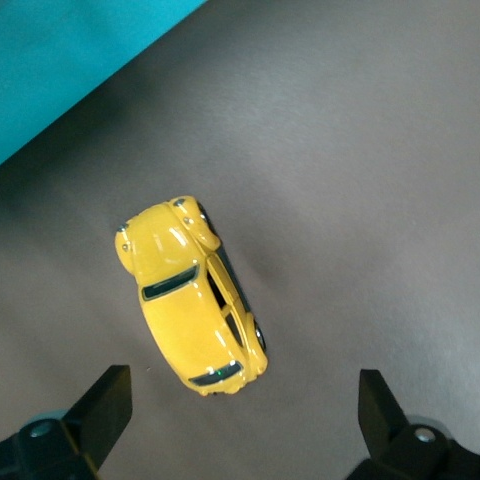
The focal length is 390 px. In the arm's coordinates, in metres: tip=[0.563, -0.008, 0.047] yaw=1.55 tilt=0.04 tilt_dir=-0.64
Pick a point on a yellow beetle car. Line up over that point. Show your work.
Yellow beetle car: at (205, 330)
Where the gripper would land: (251, 359)
Offset right in the image ≈ -0.019 m
Offset up in the image ≈ 0.020 m
Image right, in the arm's axes = (cos(yaw), sin(yaw)) = (cos(1.55), sin(1.55)) = (0.021, 1.000)
Image up, in the arm's axes = (-sin(yaw), cos(yaw)) = (-1.000, 0.021)
Move = offset right × image right + offset up × image up = -0.019 × (0.021, 1.000) + 0.020 × (-1.000, 0.021) = (-0.020, -0.019) m
New position = tip + move = (0.563, -0.008) + (-0.020, -0.019) = (0.543, -0.027) m
Length of the move = √((-0.020)² + (-0.019)²) = 0.028 m
Lined up to begin with (within 0.02 m)? 0.028 ≥ 0.02, so no
